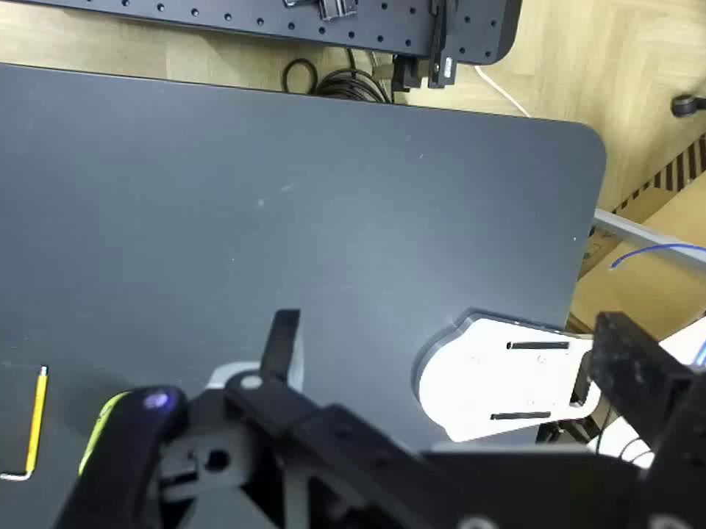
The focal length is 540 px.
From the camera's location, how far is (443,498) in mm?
74

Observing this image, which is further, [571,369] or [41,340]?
[571,369]

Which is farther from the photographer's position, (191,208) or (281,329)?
(191,208)

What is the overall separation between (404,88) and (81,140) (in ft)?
1.150

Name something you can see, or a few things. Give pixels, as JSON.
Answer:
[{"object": "mug", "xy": [98, 433]}]

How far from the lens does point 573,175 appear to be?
0.685m

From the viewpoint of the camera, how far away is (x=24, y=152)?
21.06 inches

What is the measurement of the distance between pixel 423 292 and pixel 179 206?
0.315 metres

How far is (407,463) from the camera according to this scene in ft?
0.276

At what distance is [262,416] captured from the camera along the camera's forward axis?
0.103m

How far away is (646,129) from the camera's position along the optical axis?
1504 millimetres

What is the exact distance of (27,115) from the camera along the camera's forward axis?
1.720 ft

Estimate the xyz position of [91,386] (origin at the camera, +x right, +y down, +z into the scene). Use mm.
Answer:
(-308, 145, 633)

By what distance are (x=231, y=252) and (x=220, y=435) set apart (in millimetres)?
520

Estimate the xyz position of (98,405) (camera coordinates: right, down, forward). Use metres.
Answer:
(-0.305, 0.170, 0.643)

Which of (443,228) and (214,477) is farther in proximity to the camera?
(443,228)

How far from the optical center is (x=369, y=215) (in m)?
0.640

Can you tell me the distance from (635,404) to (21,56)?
128.5 cm
